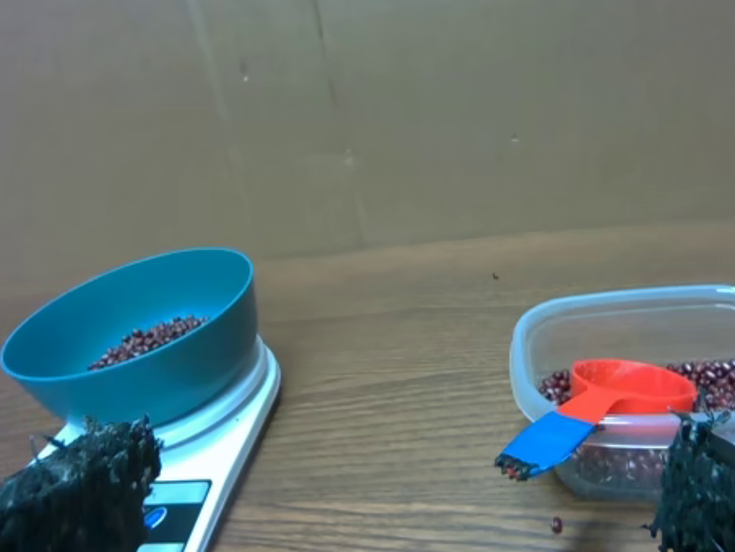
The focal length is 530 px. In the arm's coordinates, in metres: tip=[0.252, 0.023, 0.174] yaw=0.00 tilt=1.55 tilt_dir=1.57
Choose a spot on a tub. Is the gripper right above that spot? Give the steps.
Tub: at (630, 468)
Where the gripper would land: below the image
Error right in the image ≈ 0.085 m
Error up in the image ≈ 0.120 m
Image right, in the arm's axes = (cos(yaw), sin(yaw)) = (cos(0.00), sin(0.00)) = (1.000, 0.000)
Image up, in the arm's axes = (-sin(yaw), cos(yaw)) = (0.000, 1.000)
Move = error right × image right + error up × image up = 0.085 × (1.000, 0.000) + 0.120 × (0.000, 1.000) = (0.085, 0.120) m
New position = tip + move = (0.252, 0.023) + (0.085, 0.120) = (0.337, 0.143) m
Length of the move = √(0.085² + 0.120²) = 0.147 m
Lined up (within 0.02 m)? 0.147 ≥ 0.02, so no
